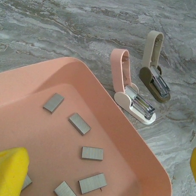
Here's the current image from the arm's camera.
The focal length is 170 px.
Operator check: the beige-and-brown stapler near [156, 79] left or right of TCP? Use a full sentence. In this image, the beige-and-brown stapler near [156, 79] sits on the gripper's right.
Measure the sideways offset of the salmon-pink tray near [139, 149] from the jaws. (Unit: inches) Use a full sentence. The left/right displacement of the salmon-pink tray near [139, 149] relative to the tool tip is 1.2 inches right.
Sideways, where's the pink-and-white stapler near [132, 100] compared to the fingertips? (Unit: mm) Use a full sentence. For the fingers to line up with the pink-and-white stapler near [132, 100], the hand should shift 32 millimeters right.
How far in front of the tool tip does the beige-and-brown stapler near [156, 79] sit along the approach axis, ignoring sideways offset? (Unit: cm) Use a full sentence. Along the tool axis, the beige-and-brown stapler near [156, 79] sits beyond the tool tip by 18.1 centimeters.
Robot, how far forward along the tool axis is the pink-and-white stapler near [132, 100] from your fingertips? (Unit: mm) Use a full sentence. Only counting the approach direction, the pink-and-white stapler near [132, 100] is forward of the fingertip plane by 130 millimeters.
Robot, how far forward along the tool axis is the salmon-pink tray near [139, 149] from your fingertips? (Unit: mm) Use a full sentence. The along-axis distance from the fingertips to the salmon-pink tray near [139, 149] works out to 62 millimeters.
